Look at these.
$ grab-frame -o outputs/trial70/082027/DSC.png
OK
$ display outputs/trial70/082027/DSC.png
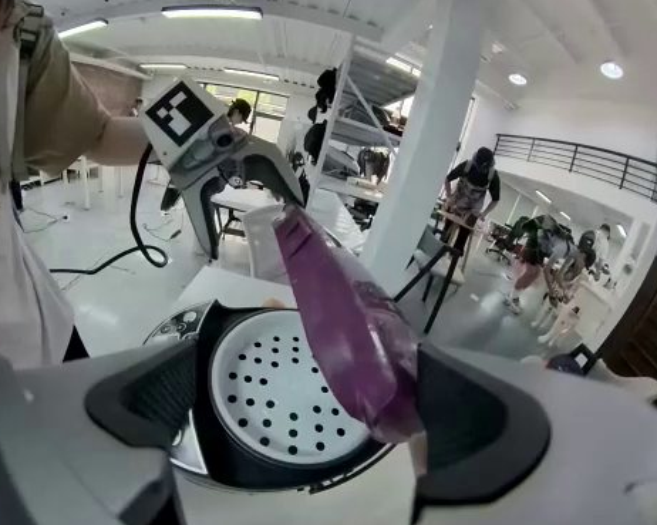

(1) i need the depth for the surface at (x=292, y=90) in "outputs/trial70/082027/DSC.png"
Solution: Its depth is about 4.45 meters.
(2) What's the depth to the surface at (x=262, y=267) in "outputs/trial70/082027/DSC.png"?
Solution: 1.00 meters from the camera.
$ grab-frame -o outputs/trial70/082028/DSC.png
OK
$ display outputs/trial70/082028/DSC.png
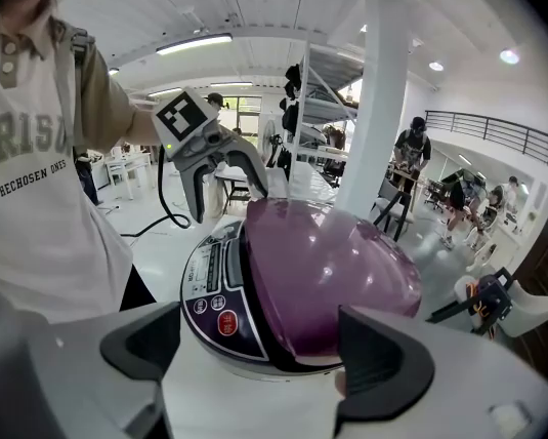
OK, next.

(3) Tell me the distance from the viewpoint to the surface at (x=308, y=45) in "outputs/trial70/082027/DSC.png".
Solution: Looks like 2.40 meters.
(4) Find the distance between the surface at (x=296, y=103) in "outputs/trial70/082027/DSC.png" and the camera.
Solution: Roughly 4.68 meters from the viewpoint.
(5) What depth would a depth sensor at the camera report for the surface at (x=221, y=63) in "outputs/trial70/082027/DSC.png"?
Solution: 3.03 meters from the camera.
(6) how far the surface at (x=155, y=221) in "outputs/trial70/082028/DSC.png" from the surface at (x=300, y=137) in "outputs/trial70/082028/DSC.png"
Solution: approx 2.27 meters
